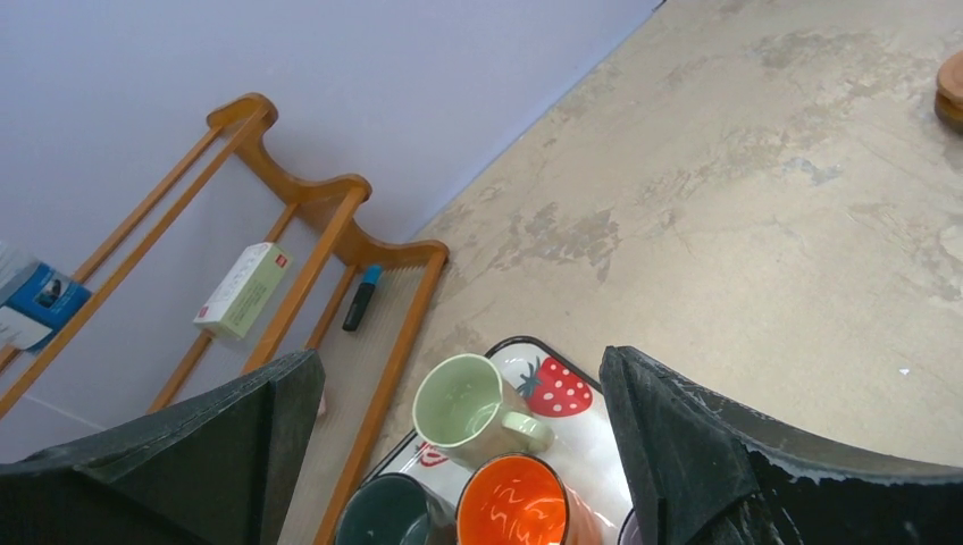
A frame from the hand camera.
How far do the arm's fingertips sit from the strawberry tray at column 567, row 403?

343 millimeters

State the lateral offset of the orange cup at column 519, row 508 with respect to the gripper tips.

right: 32 millimeters

lateral offset of the dark grey-green cup at column 395, row 513 from the gripper fingers?

left: 74 millimeters

